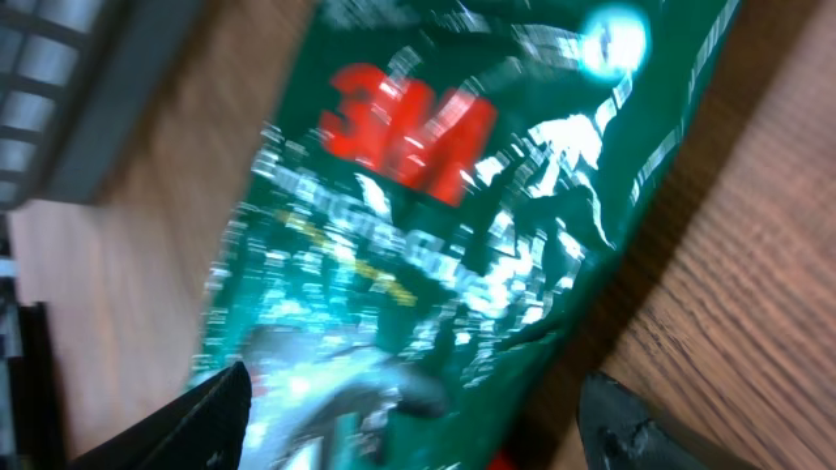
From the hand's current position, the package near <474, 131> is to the right.
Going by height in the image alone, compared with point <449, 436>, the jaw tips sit higher.
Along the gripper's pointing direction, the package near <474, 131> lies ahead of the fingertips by 4.1 cm.
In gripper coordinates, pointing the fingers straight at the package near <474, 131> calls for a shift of 1.6 cm right and 4.9 cm up.
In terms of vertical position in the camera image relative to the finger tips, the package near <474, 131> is further up.
